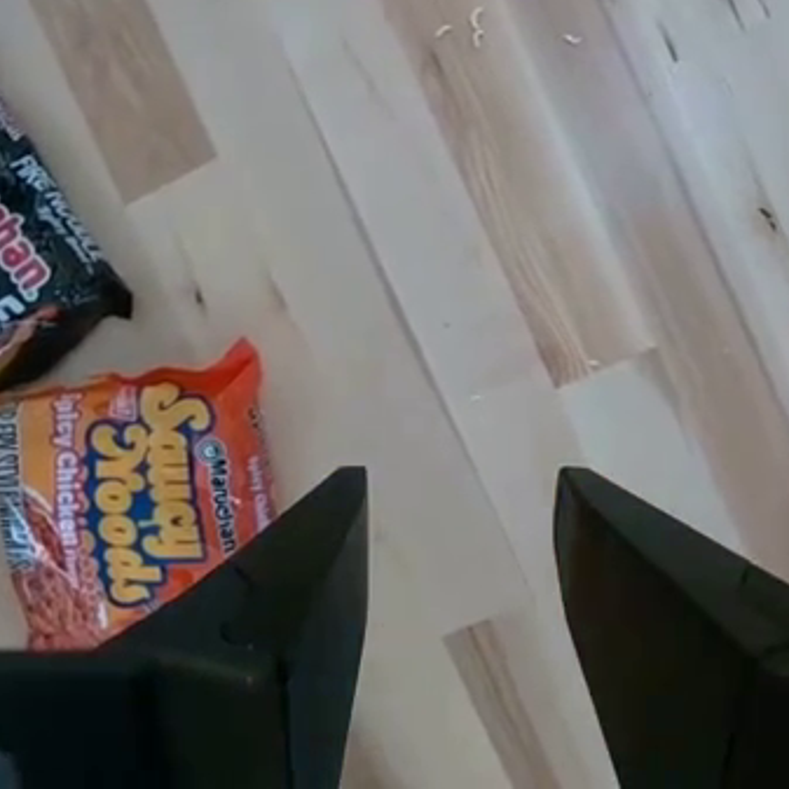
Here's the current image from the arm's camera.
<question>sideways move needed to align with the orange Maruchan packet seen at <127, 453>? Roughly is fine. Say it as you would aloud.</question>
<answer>Left twelve centimetres.</answer>
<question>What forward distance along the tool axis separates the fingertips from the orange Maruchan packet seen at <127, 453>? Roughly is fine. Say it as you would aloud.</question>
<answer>Seventeen centimetres.</answer>
